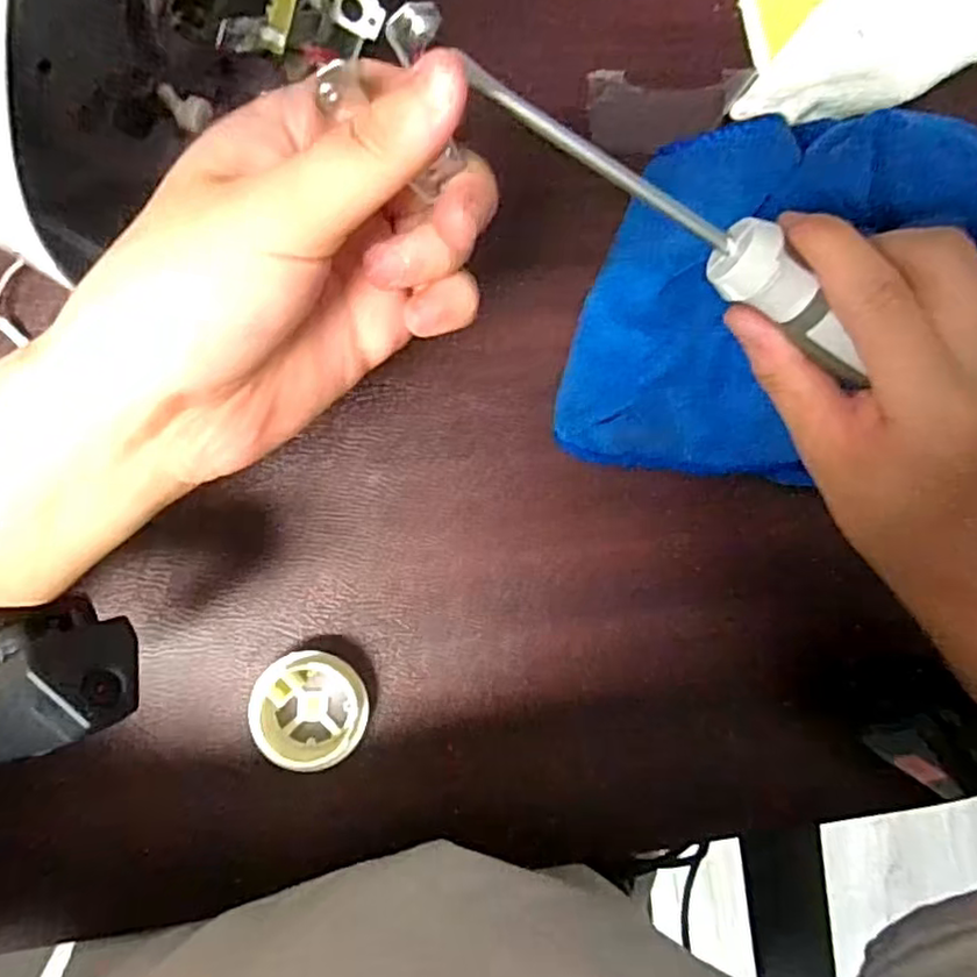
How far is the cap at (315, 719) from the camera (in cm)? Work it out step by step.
Opposite edges: (246, 711), (370, 711)
Physical size ~ 5.3 cm
Size in pixels = 370 - 246 = 124 px
Focal length ~ 740 px
Distance from the camera = focal length * physical size / size in pixels = 740 * 5.3 / 124 = 31.6 cm
